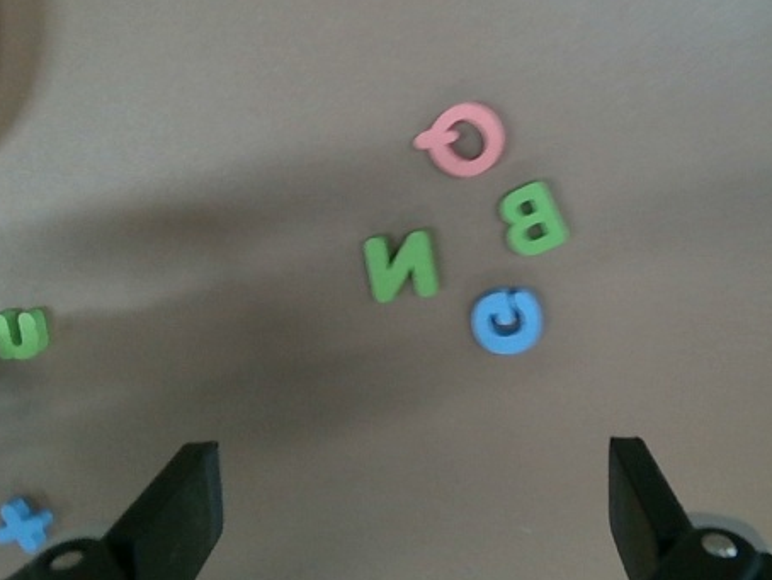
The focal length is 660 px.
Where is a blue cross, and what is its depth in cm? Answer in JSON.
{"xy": [24, 528], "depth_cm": 34.6}
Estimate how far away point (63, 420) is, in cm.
34.3
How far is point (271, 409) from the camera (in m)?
0.333
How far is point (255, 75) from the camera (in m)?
0.302
